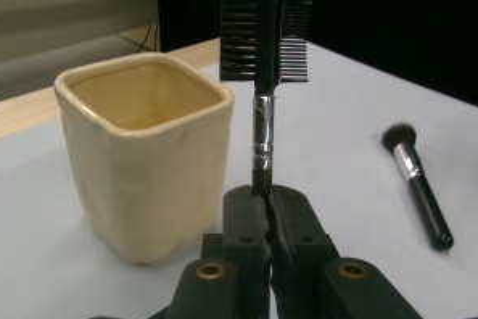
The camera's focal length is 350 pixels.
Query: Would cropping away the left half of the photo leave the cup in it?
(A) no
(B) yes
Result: (A) no
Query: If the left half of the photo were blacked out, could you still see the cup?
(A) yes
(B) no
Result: (B) no
